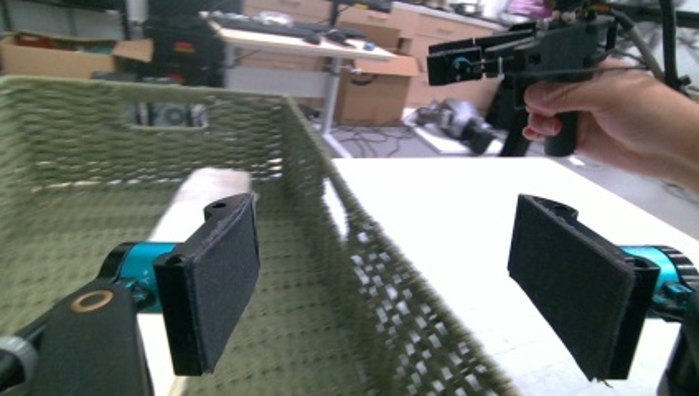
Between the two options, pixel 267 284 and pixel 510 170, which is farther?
pixel 510 170

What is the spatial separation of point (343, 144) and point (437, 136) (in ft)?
2.744

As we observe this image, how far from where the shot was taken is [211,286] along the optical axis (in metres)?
0.073

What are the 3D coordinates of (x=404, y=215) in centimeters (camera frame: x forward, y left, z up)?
(47.8, -7.3, -2.3)

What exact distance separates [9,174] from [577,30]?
0.470 meters

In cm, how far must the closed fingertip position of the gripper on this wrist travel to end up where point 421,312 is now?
10.4

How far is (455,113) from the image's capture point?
8.973ft

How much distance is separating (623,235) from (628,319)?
0.611 meters

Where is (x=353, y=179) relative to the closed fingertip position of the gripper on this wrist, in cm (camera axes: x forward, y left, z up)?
(42.7, 0.4, 3.6)

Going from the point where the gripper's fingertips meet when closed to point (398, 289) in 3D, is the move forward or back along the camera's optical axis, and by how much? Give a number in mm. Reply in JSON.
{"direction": "forward", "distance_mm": 102}

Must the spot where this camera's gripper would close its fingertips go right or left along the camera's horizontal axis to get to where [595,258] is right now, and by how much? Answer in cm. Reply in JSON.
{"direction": "right", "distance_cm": 4.0}

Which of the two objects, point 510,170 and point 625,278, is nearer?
point 625,278

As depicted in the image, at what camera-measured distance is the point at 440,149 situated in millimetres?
2556

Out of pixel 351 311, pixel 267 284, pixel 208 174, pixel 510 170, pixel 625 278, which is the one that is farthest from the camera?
pixel 510 170

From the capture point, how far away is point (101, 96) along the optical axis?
0.352 metres

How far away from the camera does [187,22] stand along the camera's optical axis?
2575 mm

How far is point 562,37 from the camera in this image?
24.5cm

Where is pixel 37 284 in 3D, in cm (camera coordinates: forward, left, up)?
(27.8, 24.5, -6.8)

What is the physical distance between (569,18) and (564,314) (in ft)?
0.856

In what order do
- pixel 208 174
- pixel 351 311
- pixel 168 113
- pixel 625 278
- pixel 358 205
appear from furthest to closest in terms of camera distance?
pixel 168 113 > pixel 208 174 > pixel 351 311 > pixel 358 205 > pixel 625 278

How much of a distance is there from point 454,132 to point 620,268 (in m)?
2.831

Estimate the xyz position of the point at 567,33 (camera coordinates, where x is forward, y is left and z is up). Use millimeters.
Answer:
(244, -150, 113)

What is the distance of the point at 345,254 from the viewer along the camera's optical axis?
0.939 ft

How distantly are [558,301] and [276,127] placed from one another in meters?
0.391

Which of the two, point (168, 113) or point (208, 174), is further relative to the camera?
point (168, 113)

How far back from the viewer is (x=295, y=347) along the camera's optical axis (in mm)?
275

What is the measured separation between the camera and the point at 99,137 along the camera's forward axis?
372mm
